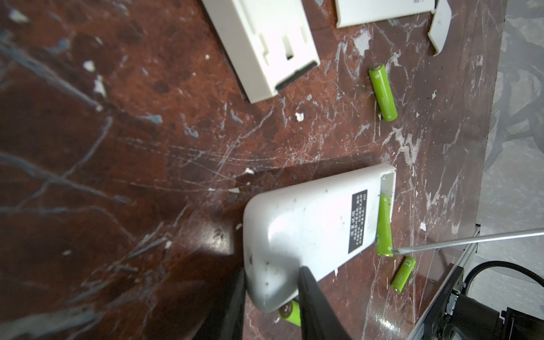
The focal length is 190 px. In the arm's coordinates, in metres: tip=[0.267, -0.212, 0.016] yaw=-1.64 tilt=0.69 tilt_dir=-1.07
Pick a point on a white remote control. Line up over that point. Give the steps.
White remote control: pixel (309, 229)
Going straight down, the gripper lands at: (269, 279)
Gap right in the picture ≈ 0.016 m
Gap up in the picture ≈ 0.023 m
Picture right, in the arm's axes = (cos(yaw), sin(yaw)) = (cos(-1.64), sin(-1.64)) = (-0.069, -0.998)
Picture up, in the arm's axes = (-sin(yaw), cos(yaw)) = (0.998, -0.069)
Move = gap right × picture right + gap up × picture up = 0.016 × (-0.069, -0.998) + 0.023 × (0.998, -0.069) = (0.022, -0.018) m
Goal = tip + move = (0.267, -0.212) + (0.022, -0.018) = (0.289, -0.230) m
Length of the move = √(0.022² + (-0.018)²) = 0.028 m
Lined up before the move (within 0.02 m)? 0.028 ≥ 0.02, so no
